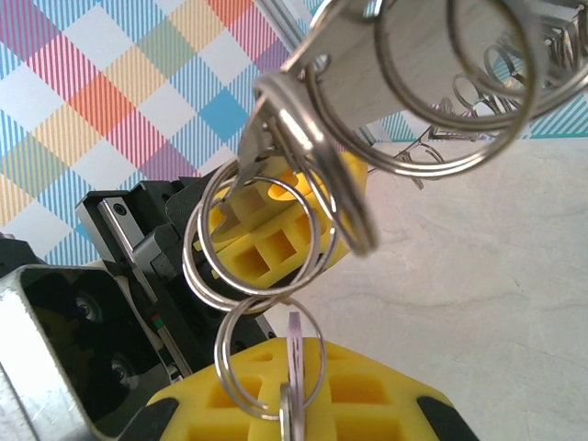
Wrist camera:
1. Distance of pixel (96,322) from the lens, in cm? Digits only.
9.7
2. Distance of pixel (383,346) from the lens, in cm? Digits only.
47.5
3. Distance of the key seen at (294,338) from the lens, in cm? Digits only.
7.6
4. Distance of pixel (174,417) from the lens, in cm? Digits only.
5.9
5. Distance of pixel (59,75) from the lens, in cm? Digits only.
66.8
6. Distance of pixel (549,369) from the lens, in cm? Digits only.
33.8
